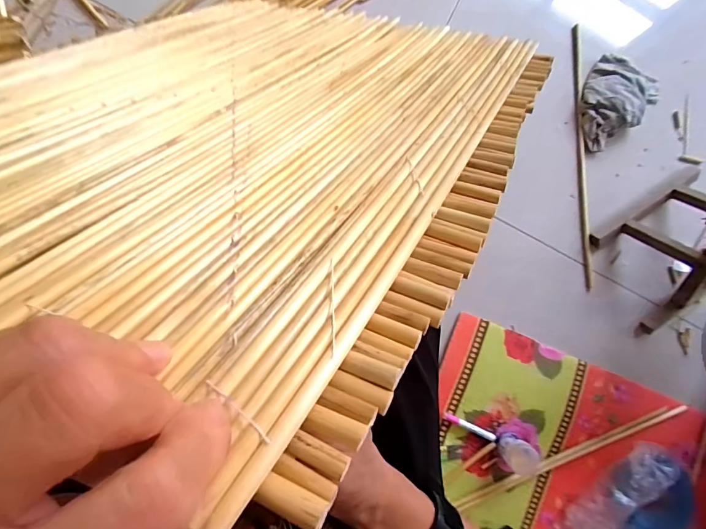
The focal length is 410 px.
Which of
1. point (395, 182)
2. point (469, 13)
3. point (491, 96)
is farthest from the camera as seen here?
point (469, 13)

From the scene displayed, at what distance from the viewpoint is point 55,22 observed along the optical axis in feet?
2.23

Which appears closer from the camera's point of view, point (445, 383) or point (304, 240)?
point (304, 240)

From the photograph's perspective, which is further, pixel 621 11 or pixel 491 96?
pixel 621 11

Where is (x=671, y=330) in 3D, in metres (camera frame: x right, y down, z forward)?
(0.634, 0.132, 0.816)

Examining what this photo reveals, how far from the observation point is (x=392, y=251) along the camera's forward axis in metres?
0.20

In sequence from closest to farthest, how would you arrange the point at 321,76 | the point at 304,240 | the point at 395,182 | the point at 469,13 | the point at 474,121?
the point at 304,240
the point at 395,182
the point at 474,121
the point at 321,76
the point at 469,13

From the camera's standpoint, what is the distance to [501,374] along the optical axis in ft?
2.44

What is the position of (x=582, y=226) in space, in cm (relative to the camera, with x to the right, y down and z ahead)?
(44.3, -7.3, 79.2)

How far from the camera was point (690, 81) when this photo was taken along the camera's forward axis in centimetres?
81.3

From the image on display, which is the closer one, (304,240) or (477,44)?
(304,240)

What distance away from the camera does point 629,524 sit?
0.72m

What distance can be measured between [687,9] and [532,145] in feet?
1.30

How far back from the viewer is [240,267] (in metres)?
0.20

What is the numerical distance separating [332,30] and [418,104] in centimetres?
22.9

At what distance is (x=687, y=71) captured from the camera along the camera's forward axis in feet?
2.68

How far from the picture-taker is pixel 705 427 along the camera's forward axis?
2.604 ft

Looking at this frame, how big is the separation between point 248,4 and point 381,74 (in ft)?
0.97

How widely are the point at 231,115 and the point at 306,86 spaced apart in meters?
0.08

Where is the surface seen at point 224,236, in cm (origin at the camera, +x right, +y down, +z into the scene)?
(-6.6, -1.4, 21.1)

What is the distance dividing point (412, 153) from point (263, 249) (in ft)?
0.42

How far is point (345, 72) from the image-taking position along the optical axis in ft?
1.28

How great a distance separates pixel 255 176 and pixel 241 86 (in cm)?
15.4
